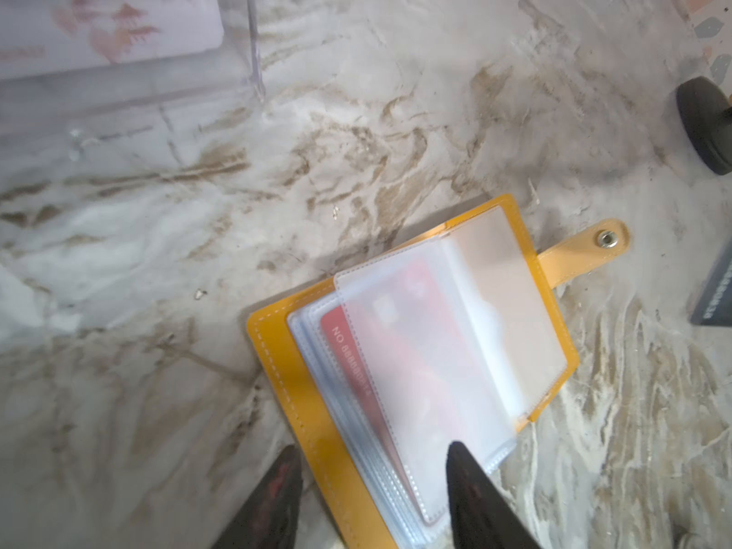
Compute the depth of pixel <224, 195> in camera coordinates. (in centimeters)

about 12.5 centimeters

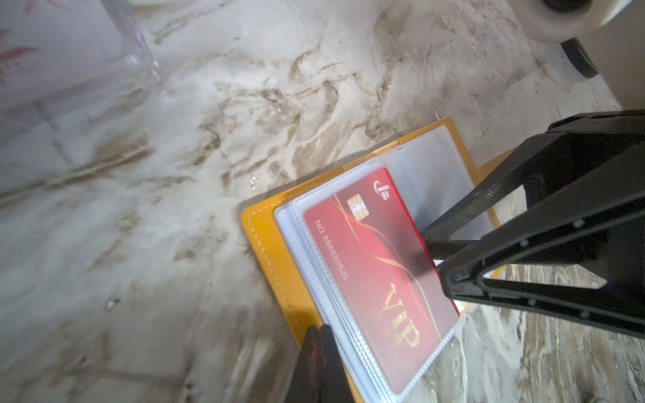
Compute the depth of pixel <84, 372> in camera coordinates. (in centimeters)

about 7.1 centimeters

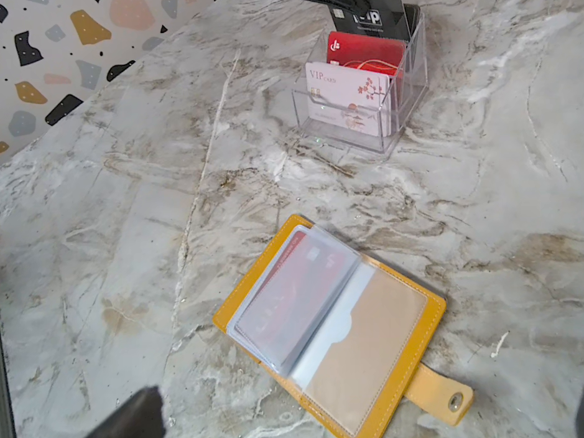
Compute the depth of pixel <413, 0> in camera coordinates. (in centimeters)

about 45.8 centimeters

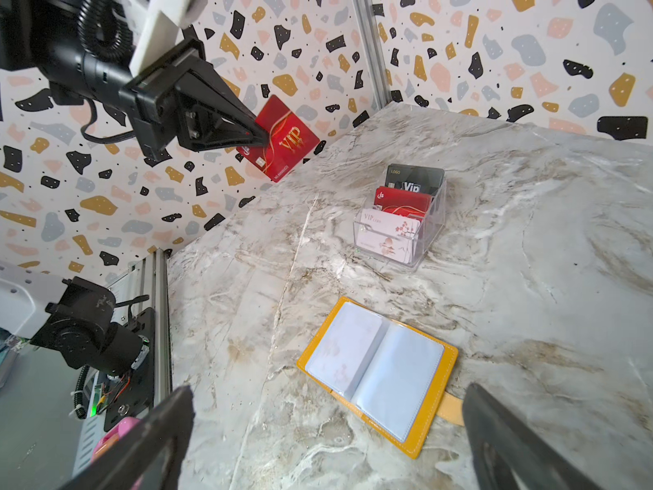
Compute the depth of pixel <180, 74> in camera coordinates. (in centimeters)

about 22.9 centimeters

